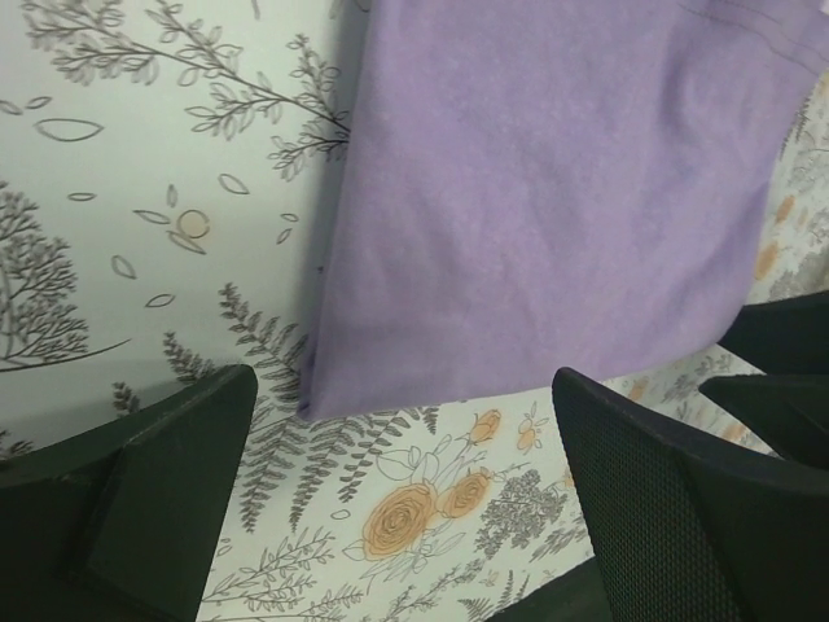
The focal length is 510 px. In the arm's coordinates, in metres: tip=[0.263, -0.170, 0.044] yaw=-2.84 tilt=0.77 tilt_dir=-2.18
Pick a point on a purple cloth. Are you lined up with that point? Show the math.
Purple cloth: at (560, 165)
Where the gripper would land if lowered straight down: (371, 356)
Gap right in the image ≈ 0.082 m
Gap up in the image ≈ 0.052 m
Image right, in the arm's axes = (cos(yaw), sin(yaw)) = (cos(-2.84), sin(-2.84)) = (-0.955, -0.297)
Image up, in the arm's axes = (-sin(yaw), cos(yaw)) = (0.297, -0.955)
Move = gap right × image right + gap up × image up = 0.082 × (-0.955, -0.297) + 0.052 × (0.297, -0.955) = (-0.063, -0.074) m
Target = tip + move = (0.263, -0.170) + (-0.063, -0.074) = (0.200, -0.244) m
Distance to move = √((-0.063)² + (-0.074)²) = 0.097 m
Lined up (within 0.02 m)? 0.097 ≥ 0.02, so no
